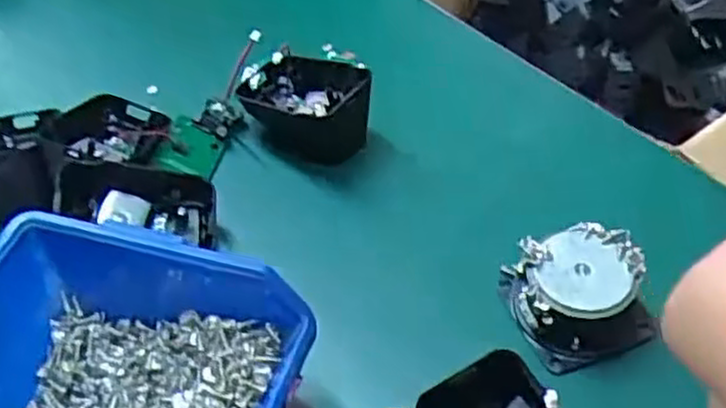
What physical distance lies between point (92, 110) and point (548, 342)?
254 millimetres

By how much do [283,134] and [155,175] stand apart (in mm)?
78

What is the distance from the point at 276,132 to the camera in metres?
0.41

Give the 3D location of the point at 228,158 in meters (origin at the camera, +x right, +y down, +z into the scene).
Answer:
(-0.072, -0.024, 0.415)

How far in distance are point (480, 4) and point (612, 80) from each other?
16.6 cm

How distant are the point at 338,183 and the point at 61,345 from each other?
152 millimetres

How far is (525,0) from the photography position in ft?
2.80

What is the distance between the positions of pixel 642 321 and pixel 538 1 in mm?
600

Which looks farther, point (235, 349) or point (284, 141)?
point (284, 141)

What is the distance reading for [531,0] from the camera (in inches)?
33.57

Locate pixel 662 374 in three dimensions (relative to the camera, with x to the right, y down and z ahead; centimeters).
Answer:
(14.4, 8.2, 37.1)

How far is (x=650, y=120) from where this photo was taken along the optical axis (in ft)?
2.46

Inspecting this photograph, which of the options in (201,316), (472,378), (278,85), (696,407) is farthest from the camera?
(278,85)

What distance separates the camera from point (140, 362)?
1.007 feet

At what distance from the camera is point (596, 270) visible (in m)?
0.31

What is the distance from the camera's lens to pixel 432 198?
406 mm

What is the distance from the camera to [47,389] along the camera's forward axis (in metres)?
0.31

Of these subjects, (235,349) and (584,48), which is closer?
(235,349)

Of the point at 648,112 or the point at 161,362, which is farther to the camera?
the point at 648,112

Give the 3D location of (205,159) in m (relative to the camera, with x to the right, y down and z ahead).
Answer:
(-0.082, -0.023, 0.403)

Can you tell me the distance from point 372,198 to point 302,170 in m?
0.04

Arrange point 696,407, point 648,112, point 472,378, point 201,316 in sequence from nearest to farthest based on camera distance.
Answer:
point 472,378 < point 201,316 < point 696,407 < point 648,112

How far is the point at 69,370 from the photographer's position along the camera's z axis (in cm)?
31.0
